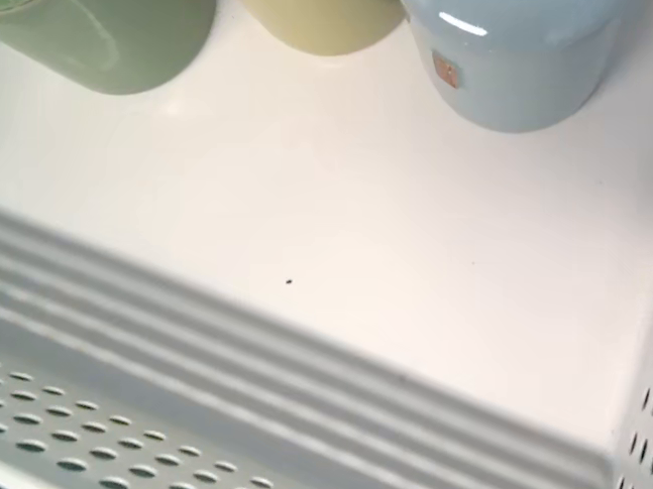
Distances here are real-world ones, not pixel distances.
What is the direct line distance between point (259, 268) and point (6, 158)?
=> approx. 12.5 centimetres
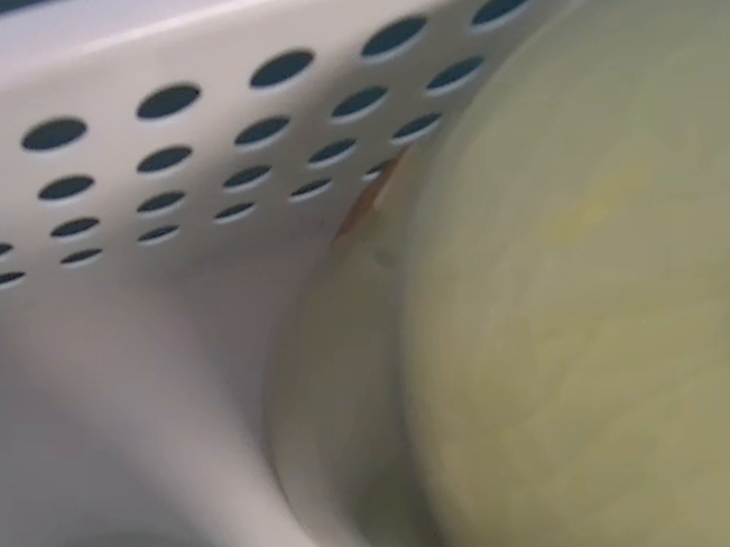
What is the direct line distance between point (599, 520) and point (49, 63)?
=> approx. 6.9 centimetres
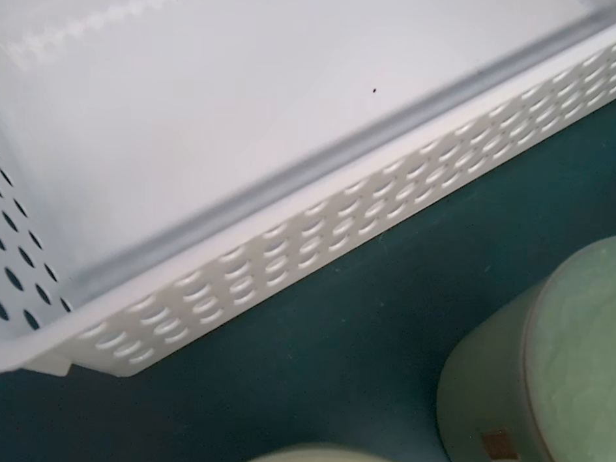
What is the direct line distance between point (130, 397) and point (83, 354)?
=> approx. 6.0 centimetres
